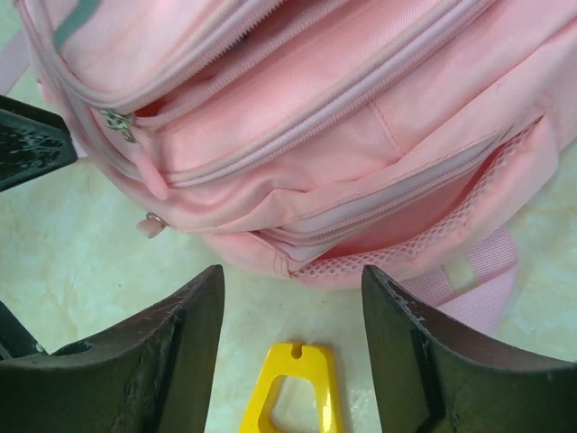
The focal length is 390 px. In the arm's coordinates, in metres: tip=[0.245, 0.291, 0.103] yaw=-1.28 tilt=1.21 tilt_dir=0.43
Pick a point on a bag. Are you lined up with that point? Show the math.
Bag: pixel (334, 133)
Going straight down, the gripper lands at: (338, 293)
Gap right in the picture ≈ 0.020 m
Gap up in the picture ≈ 0.053 m
Picture right, in the arm's axes = (cos(yaw), sin(yaw)) = (cos(-1.28), sin(-1.28)) = (0.287, -0.958)
Picture up, in the arm's axes = (-sin(yaw), cos(yaw)) = (0.958, 0.287)
Move = gap right · picture right + gap up · picture up = 0.020 · (0.287, -0.958) + 0.053 · (0.958, 0.287) = (0.057, -0.004) m
New position = tip + move = (0.245, 0.291) + (0.057, -0.004) = (0.302, 0.287) m
Length of the move = √(0.057² + (-0.004)²) = 0.057 m
Lined up (within 0.02 m)? 0.057 ≥ 0.02, so no
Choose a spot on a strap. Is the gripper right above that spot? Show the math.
Strap: pixel (474, 307)
Going straight down, the gripper lands at: (338, 293)
Gap right in the picture ≈ 0.068 m
Gap up in the picture ≈ -0.007 m
Picture right, in the arm's axes = (cos(yaw), sin(yaw)) = (cos(-1.28), sin(-1.28)) = (0.287, -0.958)
Picture up, in the arm's axes = (-sin(yaw), cos(yaw)) = (0.958, 0.287)
Move = gap right · picture right + gap up · picture up = 0.068 · (0.287, -0.958) + (-0.007) · (0.958, 0.287) = (0.013, -0.067) m
New position = tip + move = (0.245, 0.291) + (0.013, -0.067) = (0.258, 0.224) m
Length of the move = √(0.013² + (-0.067)²) = 0.068 m
Lined up (within 0.02 m)? 0.068 ≥ 0.02, so no
